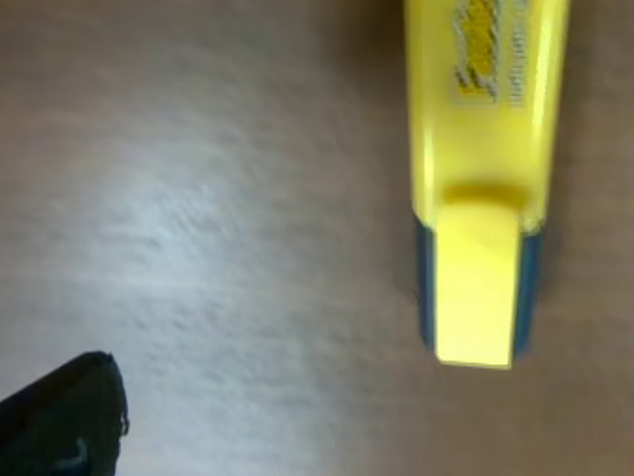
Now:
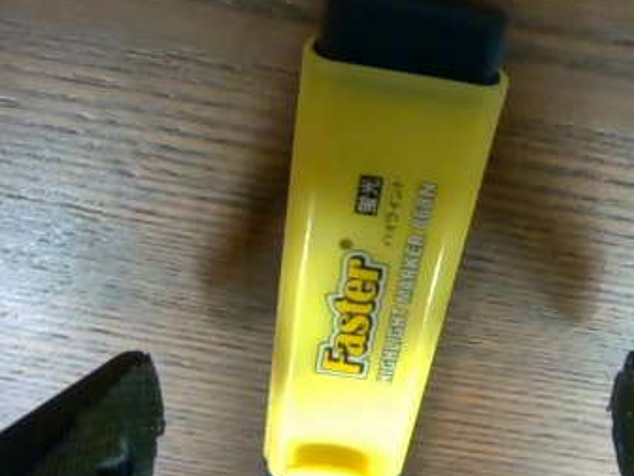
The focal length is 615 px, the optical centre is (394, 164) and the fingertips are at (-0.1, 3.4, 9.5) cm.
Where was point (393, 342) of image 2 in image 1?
[518, 61]
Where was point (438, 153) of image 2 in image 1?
out of view
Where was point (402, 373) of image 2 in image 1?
[530, 92]
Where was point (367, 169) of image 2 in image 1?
out of view
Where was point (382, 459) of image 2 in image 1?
[522, 191]
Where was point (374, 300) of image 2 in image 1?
[495, 15]
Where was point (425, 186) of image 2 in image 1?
out of view
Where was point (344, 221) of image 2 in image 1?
out of view
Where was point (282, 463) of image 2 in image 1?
[431, 209]
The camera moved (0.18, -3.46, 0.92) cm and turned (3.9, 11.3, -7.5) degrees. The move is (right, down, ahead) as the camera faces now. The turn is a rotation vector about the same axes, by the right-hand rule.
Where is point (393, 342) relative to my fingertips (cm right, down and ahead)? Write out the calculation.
Match in image 1: (518, 61)
Lens distortion: small
Corrected for the turn = (518, 61) rotated by (-3.9, -11.3, 7.5) degrees = (404, 114)
Disparity in y = 114 − 342 = -228 px
Pixels from centre = 114 − 164 = -50 px
Depth = (focal length × move down − pixels from centre × move ahead) / disparity = (615 × (-3.46) − (-50) × 0.92) / (-228) = (-2127.9 − (-46)) / (-228) = -2081.9 / (-228) = 9.1 cm
Right of the camera = (x − centre x) × depth / focal length = (393 − 394) × 9.1 / 615 = 0.0 cm
Down from the camera = (y − centre y) × depth / focal length = (342 − 164) × 9.1 / 615 = 2.6 cm
Offset = (right, down, depth) − fingertips = (0.0, 2.6, 9.1) − (-0.1, 3.4, 9.5) = (0.1, -0.8, -0.4) cm
Between the fingers? yes
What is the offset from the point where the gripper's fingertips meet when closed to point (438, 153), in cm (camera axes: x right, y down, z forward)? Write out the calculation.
Match in image 1: out of view, so can't triangulate
Depth by eye ≈ 7.6 cm
Right of the camera = (x − centre x) × depth / focal length = (438 − 394) × 7.6 / 615 = 0.5 cm
Down from the camera = (y − centre y) × depth / focal length = (153 − 164) × 7.6 / 615 = -0.1 cm
Offset = (right, down, depth) − fingertips = (0.5, -0.1, 7.6) − (-0.1, 3.4, 9.5) = (0.6, -3.5, -1.9) cm
Between the fingers? no
